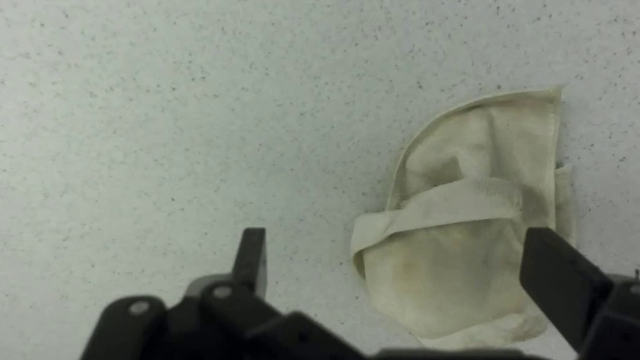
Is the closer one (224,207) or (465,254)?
(465,254)

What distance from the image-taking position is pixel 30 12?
287 millimetres

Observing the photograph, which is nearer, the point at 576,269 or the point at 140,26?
the point at 576,269

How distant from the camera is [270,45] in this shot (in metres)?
0.30

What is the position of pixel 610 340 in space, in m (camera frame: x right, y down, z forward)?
(0.055, 0.030, 0.093)

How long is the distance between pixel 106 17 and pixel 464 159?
235 millimetres

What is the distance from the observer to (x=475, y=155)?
290 millimetres

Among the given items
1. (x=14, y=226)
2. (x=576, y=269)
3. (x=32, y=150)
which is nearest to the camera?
(x=576, y=269)

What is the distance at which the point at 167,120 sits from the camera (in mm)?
316

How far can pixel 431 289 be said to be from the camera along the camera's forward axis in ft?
0.96

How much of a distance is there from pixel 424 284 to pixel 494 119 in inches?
4.43

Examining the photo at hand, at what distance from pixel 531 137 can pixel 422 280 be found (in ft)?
0.37

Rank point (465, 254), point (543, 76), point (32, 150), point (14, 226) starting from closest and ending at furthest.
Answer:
point (465, 254)
point (543, 76)
point (32, 150)
point (14, 226)

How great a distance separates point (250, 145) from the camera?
1.061 ft

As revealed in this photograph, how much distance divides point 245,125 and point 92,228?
145 millimetres

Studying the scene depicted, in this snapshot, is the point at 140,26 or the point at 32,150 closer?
the point at 140,26

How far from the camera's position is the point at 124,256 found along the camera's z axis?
0.36m

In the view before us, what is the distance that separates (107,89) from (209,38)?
0.08 m

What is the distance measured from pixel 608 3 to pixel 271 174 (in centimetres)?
23.0

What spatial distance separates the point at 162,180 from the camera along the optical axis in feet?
1.10

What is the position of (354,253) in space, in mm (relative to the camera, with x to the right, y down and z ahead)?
(24, 50, 327)

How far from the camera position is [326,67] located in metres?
0.30

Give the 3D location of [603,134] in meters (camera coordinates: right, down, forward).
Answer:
(0.184, -0.030, 0.319)
